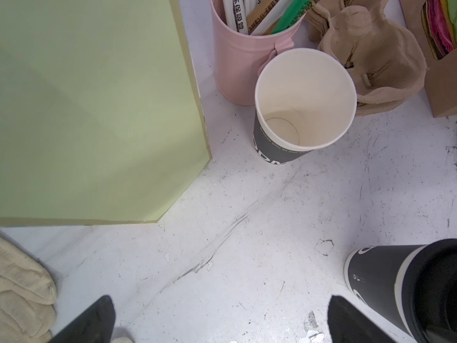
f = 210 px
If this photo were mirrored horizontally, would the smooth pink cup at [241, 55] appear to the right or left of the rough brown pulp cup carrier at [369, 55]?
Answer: right
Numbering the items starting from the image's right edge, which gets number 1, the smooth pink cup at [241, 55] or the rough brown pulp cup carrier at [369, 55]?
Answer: the rough brown pulp cup carrier
